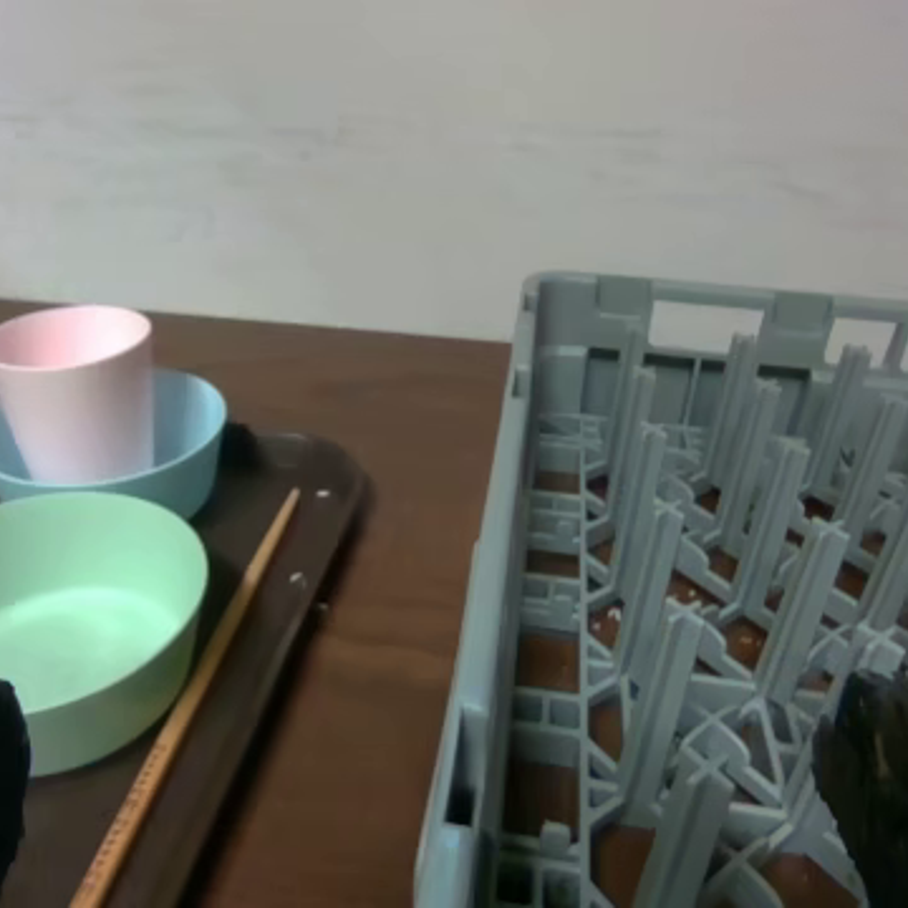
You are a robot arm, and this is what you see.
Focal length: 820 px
How far to the left or right of where the gripper is pointing is the mint-green bowl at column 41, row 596 (centimeters)?
=> 16 cm to the left to line up with the mint-green bowl.
Looking at the gripper, is the chopstick off to its left or its right?
=> My answer: left.
Guess how far the chopstick is from the lens. Give it in centimeters.
=> Depth: 27 cm.
Quick check: fingertips to the mint-green bowl, along the approach axis, how far (centimeters)?
=> Still 21 cm.
Estimate the vertical offset, in the tool frame, from the end-effector axis to the chopstick. Give it in centimeters.
=> Nudge it 14 cm down.
